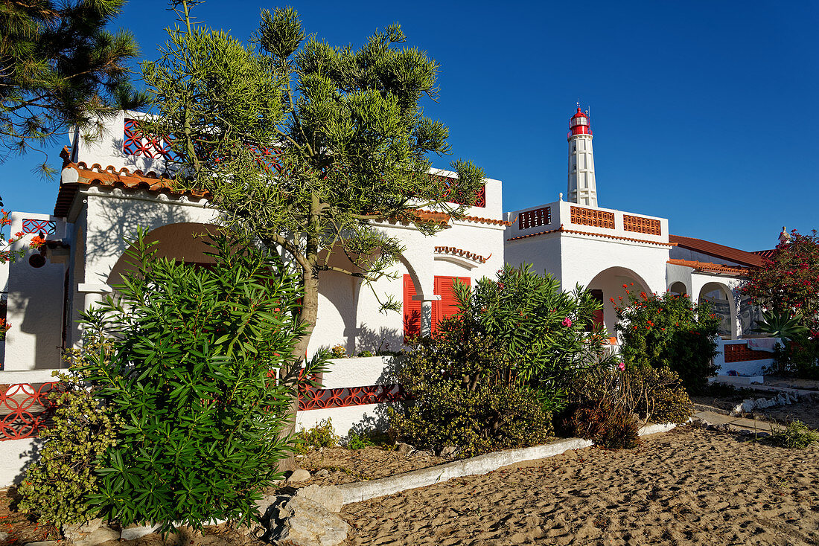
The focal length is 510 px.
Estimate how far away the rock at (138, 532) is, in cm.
469.5
